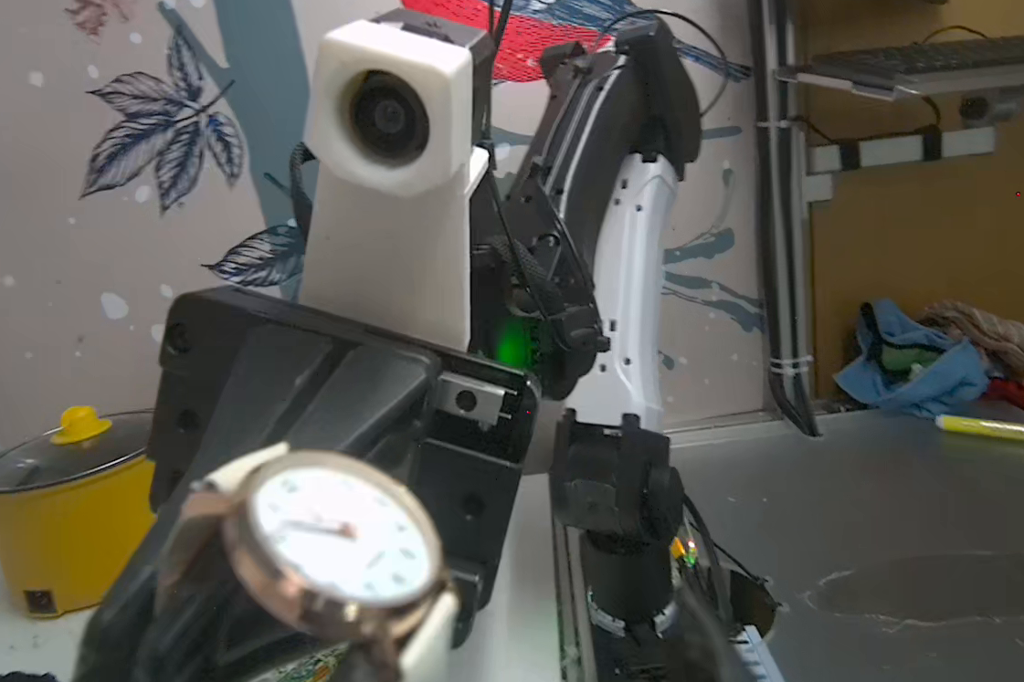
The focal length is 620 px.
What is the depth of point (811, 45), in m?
0.728
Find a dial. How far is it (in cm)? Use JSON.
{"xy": [340, 533], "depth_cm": 8.5}
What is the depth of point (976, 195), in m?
0.775
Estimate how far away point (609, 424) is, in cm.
42.0
